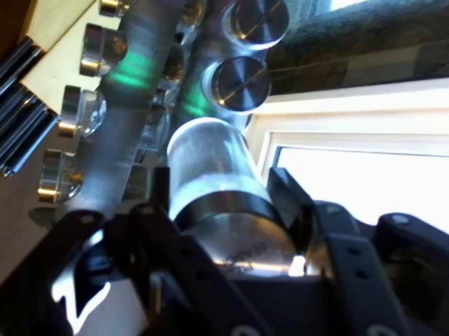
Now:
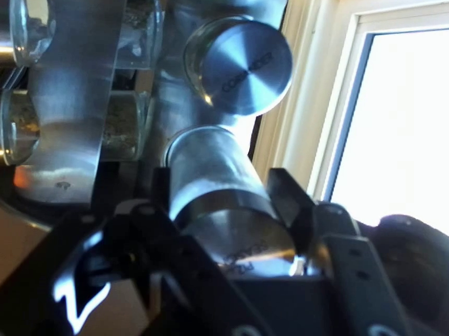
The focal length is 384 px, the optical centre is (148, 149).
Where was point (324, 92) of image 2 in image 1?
hidden
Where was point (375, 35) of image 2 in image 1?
[282, 148]
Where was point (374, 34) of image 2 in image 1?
[282, 146]
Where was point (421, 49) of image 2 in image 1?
[312, 161]
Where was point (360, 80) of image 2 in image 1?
hidden
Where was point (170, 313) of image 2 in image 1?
on the gripper
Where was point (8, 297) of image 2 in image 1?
on the gripper
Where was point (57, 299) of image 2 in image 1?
on the gripper
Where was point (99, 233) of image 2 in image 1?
on the gripper
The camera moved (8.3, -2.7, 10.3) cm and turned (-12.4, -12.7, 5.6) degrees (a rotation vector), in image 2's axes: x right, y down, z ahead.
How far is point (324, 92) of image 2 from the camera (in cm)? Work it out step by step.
In image 1: hidden, so can't triangulate
Depth ≈ 58.8 cm
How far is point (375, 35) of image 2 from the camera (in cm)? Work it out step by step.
In image 1: (282, 148)
Lens distortion: small
With the camera's turn undone = (282, 148) rotated by (12.4, 12.7, -5.6) degrees = (388, 38)
Disparity in x = 388 - 375 = 13 px
Pixels from centre = 388 - 148 = 240 px
Depth = (focal length · move right - pixels from centre · move ahead) / disparity = (384 · 8.3 - 240 · 10.3) / 13 = (3187.2 - 2472) / 13 = 715.2 / 13 = 55.0 cm
